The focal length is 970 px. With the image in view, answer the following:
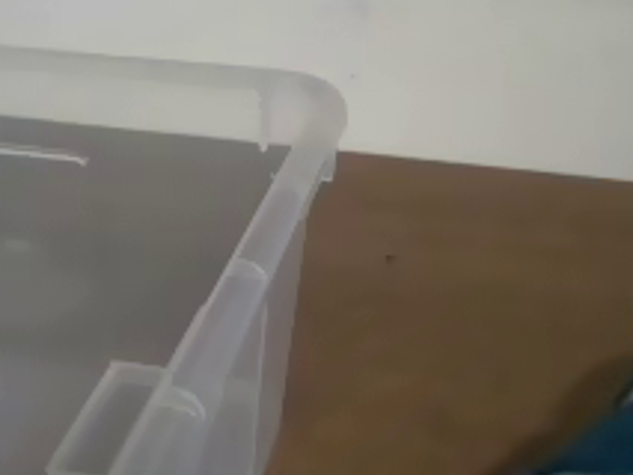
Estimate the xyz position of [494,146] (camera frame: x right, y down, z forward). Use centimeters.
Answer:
(11.3, -5.7, 61.4)

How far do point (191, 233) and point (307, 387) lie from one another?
84 millimetres

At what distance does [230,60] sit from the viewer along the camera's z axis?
2.028 ft

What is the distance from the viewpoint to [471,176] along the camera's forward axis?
1.979 feet

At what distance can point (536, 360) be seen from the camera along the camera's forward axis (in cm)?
43.0

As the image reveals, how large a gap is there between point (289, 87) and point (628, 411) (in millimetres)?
161

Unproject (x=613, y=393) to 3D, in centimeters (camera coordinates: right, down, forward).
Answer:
(12.7, 6.7, 41.2)

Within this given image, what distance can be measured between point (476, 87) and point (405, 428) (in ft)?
0.913

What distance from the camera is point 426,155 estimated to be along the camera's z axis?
624 mm

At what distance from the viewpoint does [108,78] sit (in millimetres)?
361

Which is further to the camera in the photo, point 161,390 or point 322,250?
point 322,250

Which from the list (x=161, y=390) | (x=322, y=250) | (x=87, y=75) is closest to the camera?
(x=161, y=390)

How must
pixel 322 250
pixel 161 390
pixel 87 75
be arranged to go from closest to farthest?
pixel 161 390, pixel 87 75, pixel 322 250

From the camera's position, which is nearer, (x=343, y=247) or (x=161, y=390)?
(x=161, y=390)

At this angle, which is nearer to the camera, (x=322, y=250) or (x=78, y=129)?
(x=78, y=129)

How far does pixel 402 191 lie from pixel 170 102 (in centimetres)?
24.4

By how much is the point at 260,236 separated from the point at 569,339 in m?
0.225

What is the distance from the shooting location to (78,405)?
1.267 ft

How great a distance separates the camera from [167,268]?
1.278ft

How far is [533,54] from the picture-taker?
583 millimetres

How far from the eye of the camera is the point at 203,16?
0.608 metres

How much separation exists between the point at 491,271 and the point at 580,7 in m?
0.179

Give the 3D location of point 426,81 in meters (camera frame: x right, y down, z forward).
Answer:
(0.069, -0.097, 0.602)
